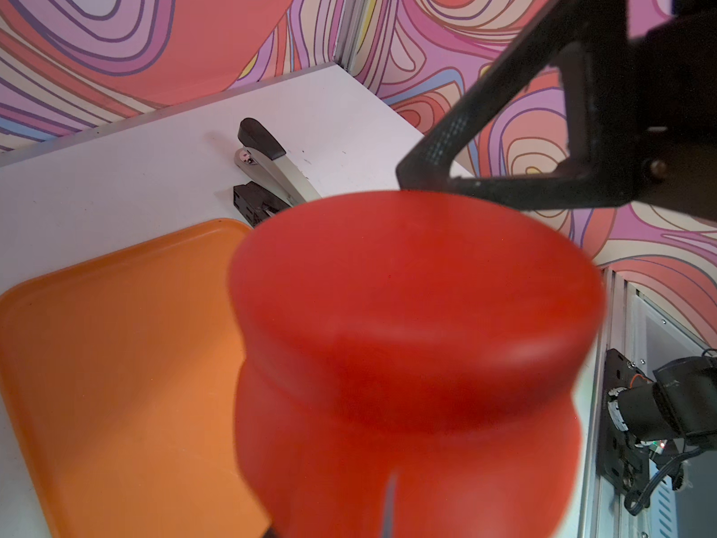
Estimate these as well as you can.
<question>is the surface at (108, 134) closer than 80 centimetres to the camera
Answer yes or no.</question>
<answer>Yes</answer>
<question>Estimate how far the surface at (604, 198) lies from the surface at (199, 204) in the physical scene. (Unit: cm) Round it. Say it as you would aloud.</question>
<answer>Forty-one centimetres</answer>
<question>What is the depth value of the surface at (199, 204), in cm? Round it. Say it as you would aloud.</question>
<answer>Thirty-nine centimetres</answer>
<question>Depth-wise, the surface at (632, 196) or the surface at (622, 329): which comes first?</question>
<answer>The surface at (632, 196)</answer>
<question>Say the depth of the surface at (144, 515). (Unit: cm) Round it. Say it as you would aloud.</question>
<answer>Twenty-four centimetres</answer>
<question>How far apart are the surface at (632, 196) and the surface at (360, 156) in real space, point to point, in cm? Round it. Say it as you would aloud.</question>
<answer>Forty-seven centimetres</answer>
